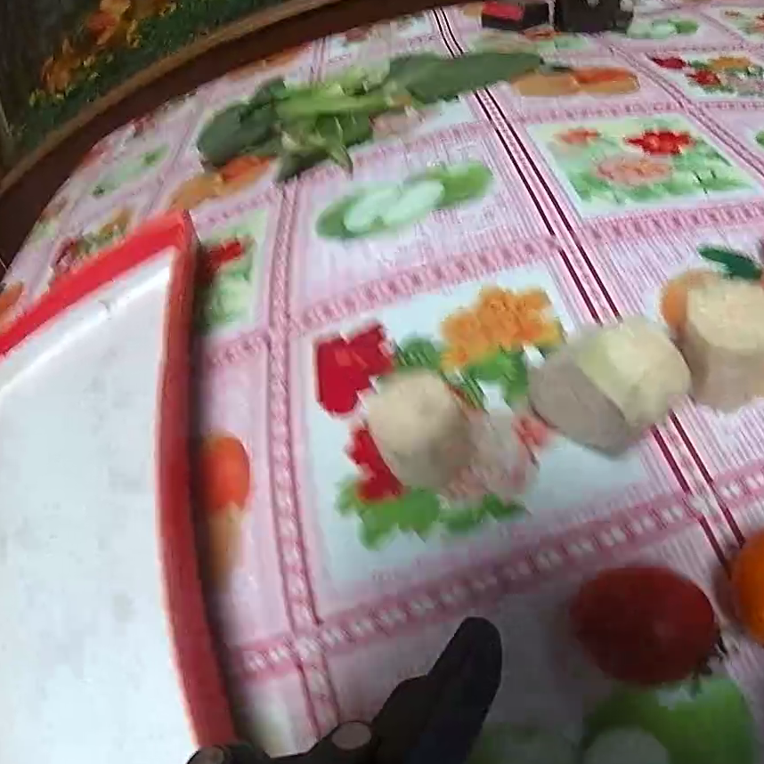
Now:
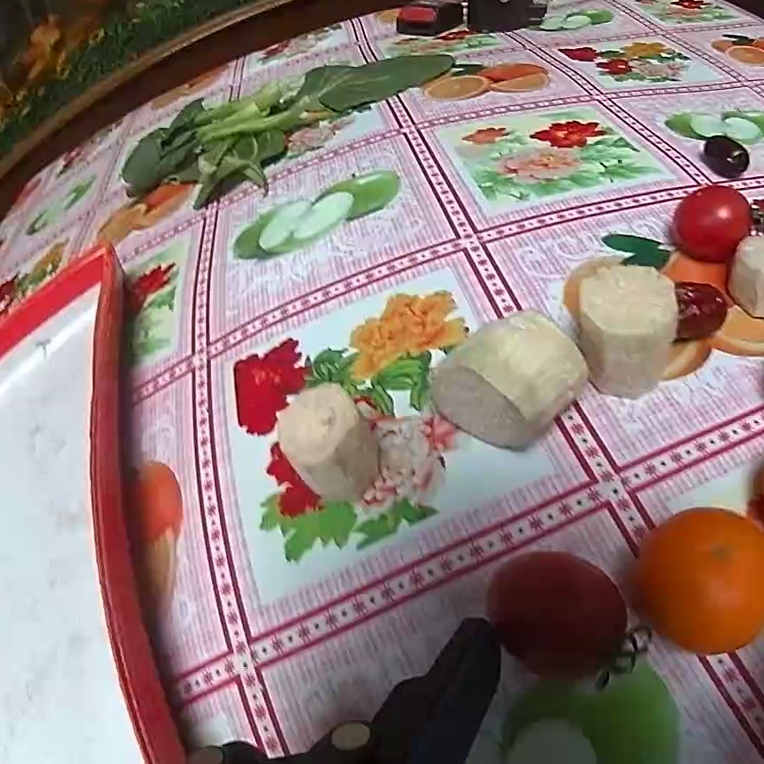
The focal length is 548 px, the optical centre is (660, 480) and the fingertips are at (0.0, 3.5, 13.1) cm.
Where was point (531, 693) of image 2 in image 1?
[610, 698]
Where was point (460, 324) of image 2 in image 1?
[556, 323]
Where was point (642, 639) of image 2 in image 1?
[725, 652]
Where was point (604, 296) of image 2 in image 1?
[710, 308]
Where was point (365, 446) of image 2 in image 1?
[456, 438]
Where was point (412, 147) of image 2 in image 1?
[503, 141]
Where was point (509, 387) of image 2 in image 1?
[615, 391]
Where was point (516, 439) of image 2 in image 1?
[612, 443]
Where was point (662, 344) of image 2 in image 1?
[763, 361]
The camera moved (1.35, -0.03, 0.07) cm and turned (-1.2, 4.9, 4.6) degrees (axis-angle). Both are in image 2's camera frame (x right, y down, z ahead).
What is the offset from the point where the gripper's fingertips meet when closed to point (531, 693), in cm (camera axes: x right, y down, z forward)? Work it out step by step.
Same point in image 1: (610, 698)
Lens distortion: too large to triangulate
Depth ≈ 12.8 cm
Right of the camera ≈ -3.3 cm
Down from the camera ≈ 5.3 cm
From the fingertips = (right, down, depth) − fingertips = (-3.3, 5.3, 12.8) − (0.0, 3.5, 13.1) = (-3.3, 1.8, -0.3) cm
Is that point where the fingertips would close? maybe
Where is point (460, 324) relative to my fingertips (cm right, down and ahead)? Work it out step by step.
Same point in image 1: (556, 323)
Lens distortion: too large to triangulate
Depth ≈ 17.7 cm
Right of the camera ≈ -7.0 cm
Down from the camera ≈ -5.5 cm
From the fingertips = (right, down, depth) − fingertips = (-7.0, -5.5, 17.7) − (0.0, 3.5, 13.1) = (-7.0, -9.0, 4.6) cm
Is that point where the fingertips would close? no
